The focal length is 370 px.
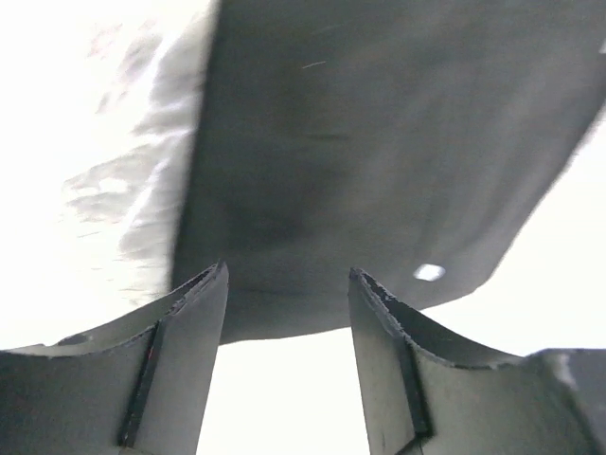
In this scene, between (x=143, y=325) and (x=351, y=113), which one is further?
(x=351, y=113)

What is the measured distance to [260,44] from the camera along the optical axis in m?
0.143

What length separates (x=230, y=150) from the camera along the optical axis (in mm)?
159

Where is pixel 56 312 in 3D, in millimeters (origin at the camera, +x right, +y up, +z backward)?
(-105, -35, -157)

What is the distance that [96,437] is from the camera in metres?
0.063

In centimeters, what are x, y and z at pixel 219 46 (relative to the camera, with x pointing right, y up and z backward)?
(-3.1, 6.8, -13.7)

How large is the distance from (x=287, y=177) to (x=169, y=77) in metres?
0.067

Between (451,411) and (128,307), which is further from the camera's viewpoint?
(128,307)

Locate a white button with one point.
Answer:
(428, 271)

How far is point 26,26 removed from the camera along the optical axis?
10.9 cm

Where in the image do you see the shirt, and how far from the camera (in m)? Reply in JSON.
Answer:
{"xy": [379, 142], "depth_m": 0.189}

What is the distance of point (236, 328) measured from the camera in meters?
0.208

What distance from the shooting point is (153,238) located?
16.2 cm

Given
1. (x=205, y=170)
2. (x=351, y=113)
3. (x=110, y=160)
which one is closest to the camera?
(x=110, y=160)

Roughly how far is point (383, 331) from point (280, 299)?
0.123 meters

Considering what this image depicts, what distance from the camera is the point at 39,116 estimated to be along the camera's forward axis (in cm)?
12.1

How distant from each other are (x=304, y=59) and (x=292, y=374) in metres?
0.209

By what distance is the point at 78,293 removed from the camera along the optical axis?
15.8 centimetres

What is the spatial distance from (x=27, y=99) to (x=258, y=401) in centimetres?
22.8
